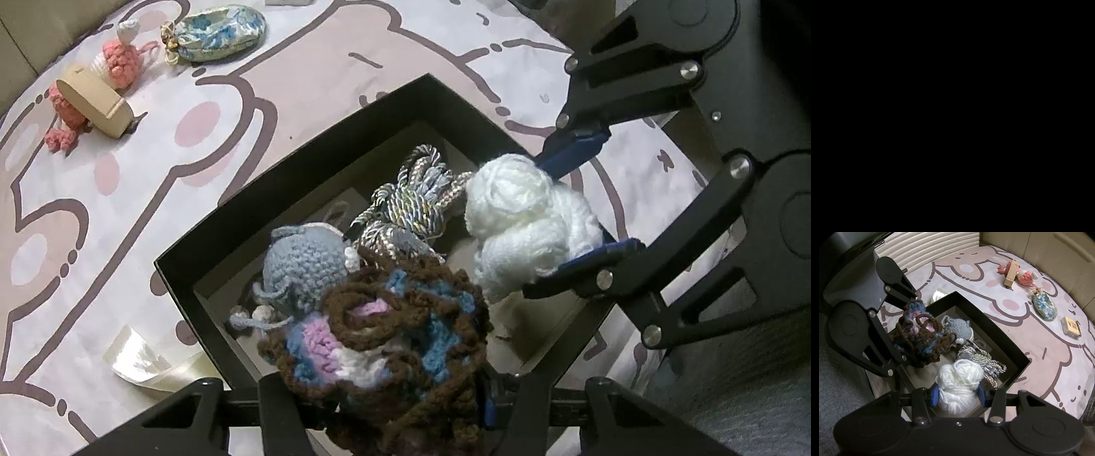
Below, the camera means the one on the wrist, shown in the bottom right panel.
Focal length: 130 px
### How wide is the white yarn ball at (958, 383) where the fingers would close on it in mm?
about 45 mm

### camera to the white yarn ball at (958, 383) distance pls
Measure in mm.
about 129 mm

